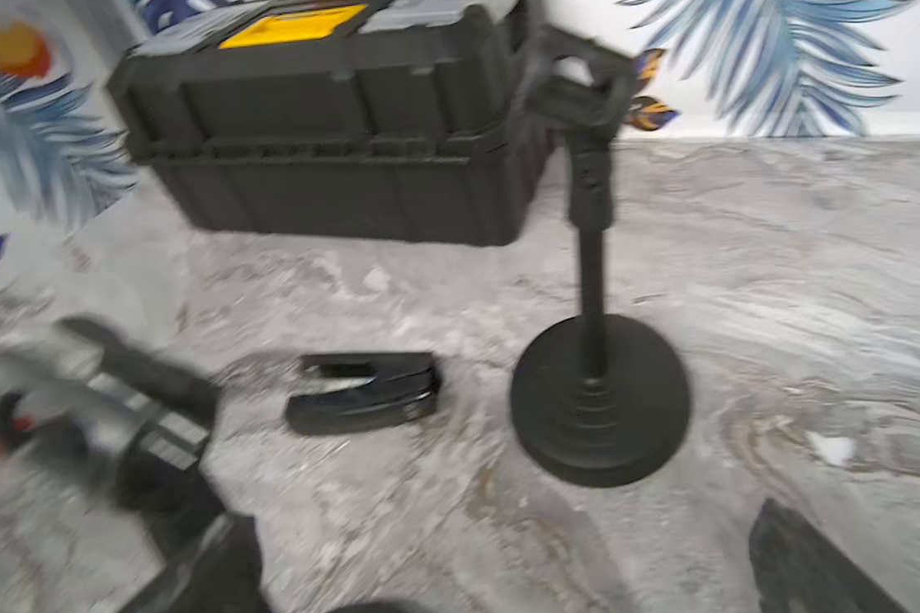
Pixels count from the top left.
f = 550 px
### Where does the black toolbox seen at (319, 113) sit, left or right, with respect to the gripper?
left

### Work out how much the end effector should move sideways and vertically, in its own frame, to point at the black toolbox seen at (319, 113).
left by 16.5 cm; down by 3.8 cm

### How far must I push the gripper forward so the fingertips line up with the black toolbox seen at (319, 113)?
39.1 cm

